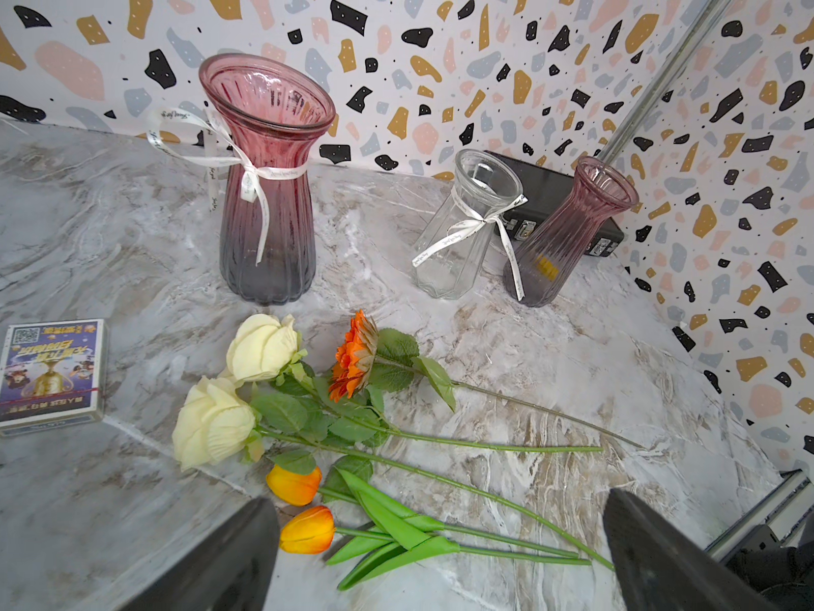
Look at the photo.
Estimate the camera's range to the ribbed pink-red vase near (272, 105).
Close to 294 mm.
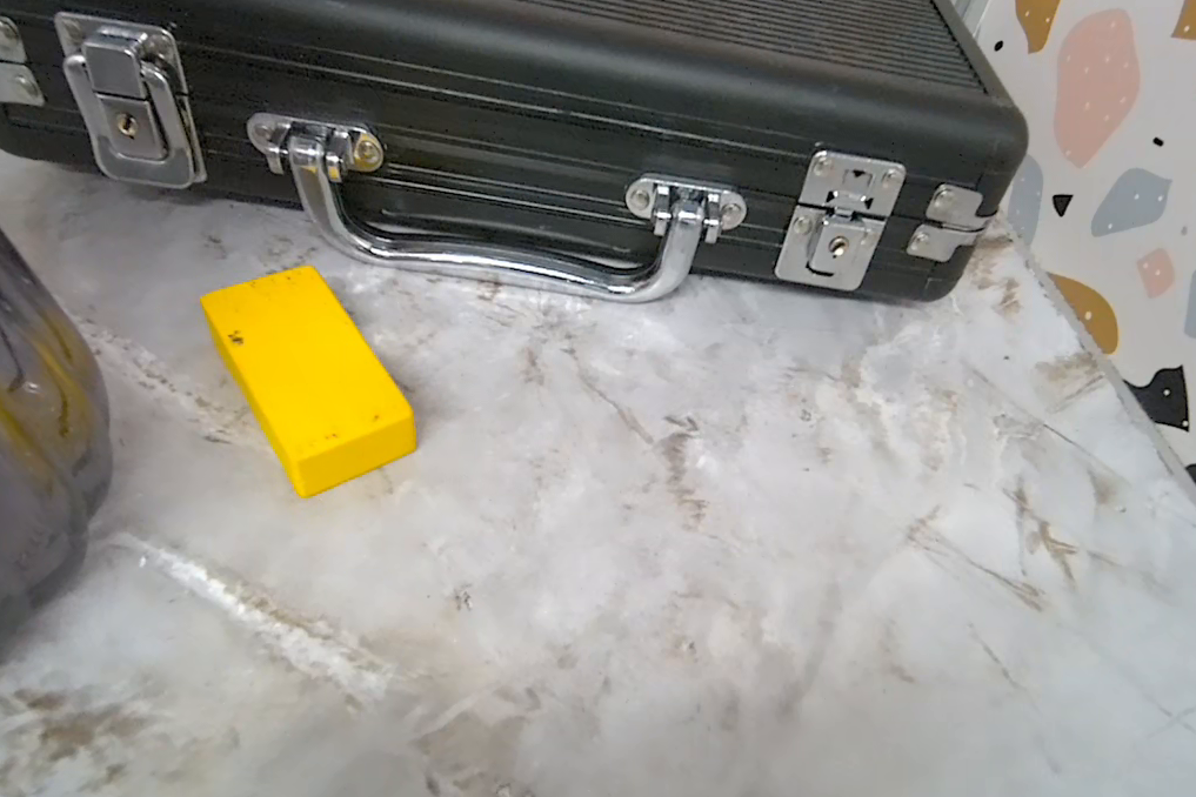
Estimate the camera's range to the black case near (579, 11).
Close to 217 mm.
